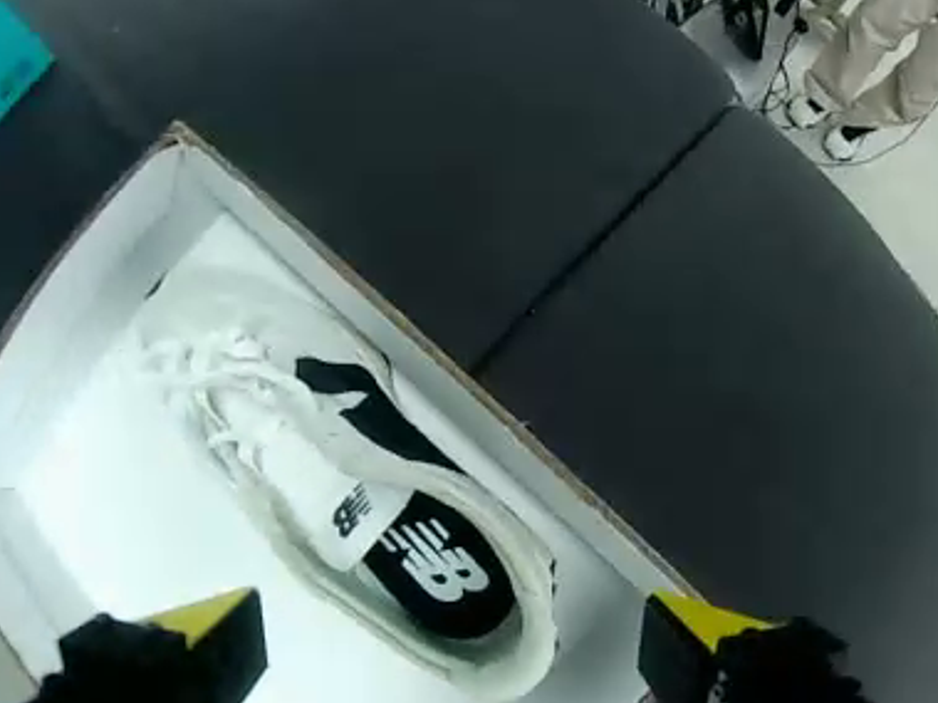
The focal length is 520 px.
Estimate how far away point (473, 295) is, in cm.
31.8
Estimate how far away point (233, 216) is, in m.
0.320
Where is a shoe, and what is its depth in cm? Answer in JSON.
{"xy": [283, 397], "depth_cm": 22.8}
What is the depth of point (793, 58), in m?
1.167
